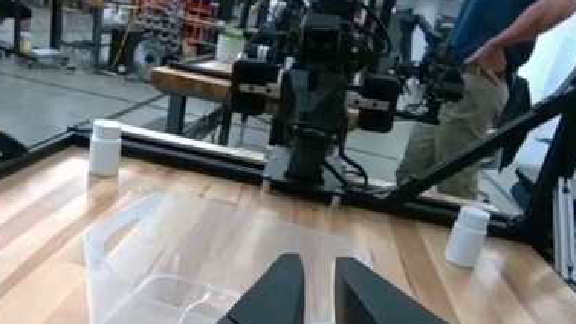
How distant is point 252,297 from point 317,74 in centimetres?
50.4

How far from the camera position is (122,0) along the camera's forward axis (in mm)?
4683

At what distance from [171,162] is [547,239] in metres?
0.59

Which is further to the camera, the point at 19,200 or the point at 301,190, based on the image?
the point at 301,190

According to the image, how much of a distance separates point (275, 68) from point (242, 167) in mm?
248

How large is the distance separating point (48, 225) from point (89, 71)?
5214 mm

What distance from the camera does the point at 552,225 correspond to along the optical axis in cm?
74.8

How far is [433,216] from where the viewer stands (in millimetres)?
770

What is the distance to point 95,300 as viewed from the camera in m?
0.35

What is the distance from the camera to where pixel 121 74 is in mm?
5195

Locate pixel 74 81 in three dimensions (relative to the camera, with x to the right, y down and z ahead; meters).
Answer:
(-2.182, -0.812, 5.045)

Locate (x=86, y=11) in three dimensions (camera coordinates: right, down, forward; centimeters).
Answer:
(-197.8, -146.7, 489.4)

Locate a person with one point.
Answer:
[504,23]

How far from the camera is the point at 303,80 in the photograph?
56.2 cm

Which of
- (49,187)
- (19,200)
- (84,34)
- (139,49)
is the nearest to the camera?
(19,200)

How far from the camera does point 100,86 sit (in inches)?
196.67

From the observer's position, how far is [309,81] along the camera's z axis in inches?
22.22

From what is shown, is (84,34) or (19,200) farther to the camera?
(84,34)
